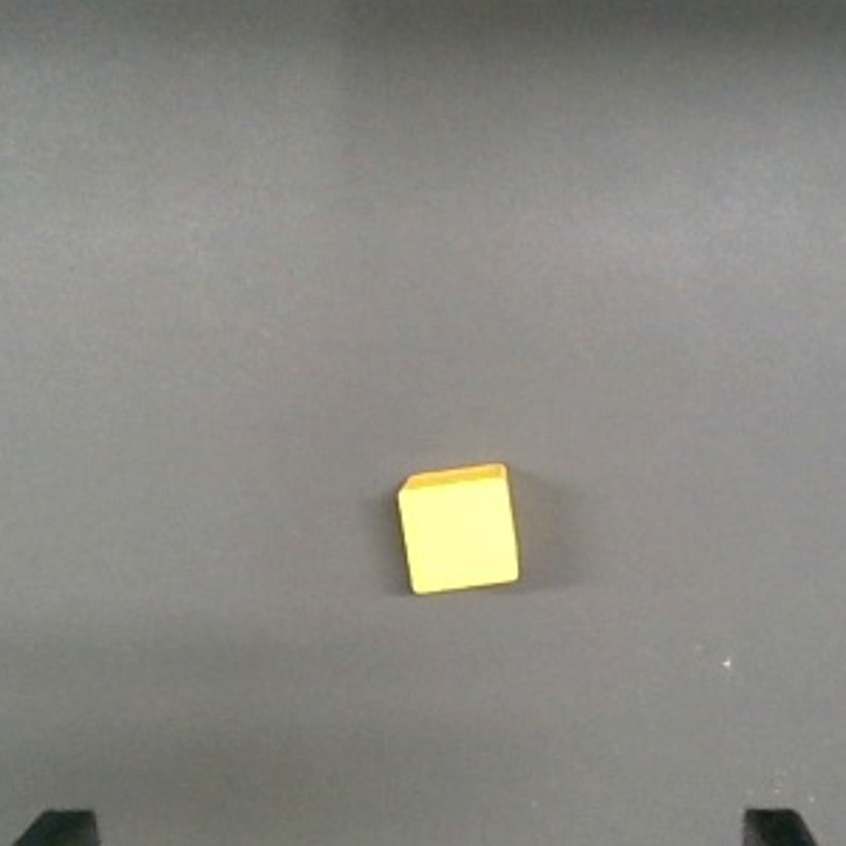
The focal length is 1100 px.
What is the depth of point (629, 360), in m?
0.553
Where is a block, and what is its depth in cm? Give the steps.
Location: (459, 533)
Endpoints: (400, 536), (518, 522)
Apparent size = √((518 - 400)² + (536 - 522)²) = 119 px
Real size ≈ 5.6 cm
Distance from the camera = focal length × real size / apparent size = 1100 × 5.6 / 119 = 51.8 cm
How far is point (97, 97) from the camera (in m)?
0.543
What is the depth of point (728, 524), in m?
0.562
